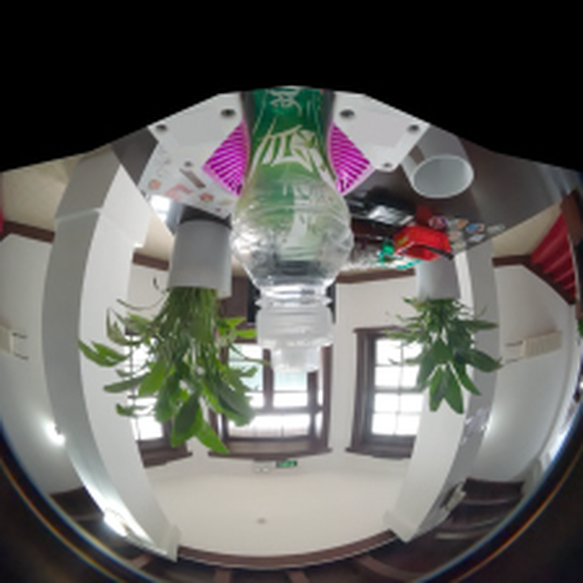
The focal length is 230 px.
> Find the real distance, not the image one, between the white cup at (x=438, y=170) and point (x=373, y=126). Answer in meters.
About 0.24 m
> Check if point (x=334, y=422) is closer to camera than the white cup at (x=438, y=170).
No
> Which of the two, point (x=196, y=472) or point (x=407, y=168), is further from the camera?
Point (x=196, y=472)
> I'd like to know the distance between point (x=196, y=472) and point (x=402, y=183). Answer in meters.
About 4.12 m
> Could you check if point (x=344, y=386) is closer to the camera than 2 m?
No
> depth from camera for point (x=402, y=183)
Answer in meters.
About 0.31 m
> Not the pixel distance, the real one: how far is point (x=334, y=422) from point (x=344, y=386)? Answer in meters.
About 0.62 m
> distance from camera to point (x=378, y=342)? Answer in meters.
About 3.26 m
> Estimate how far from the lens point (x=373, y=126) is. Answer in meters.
About 0.06 m
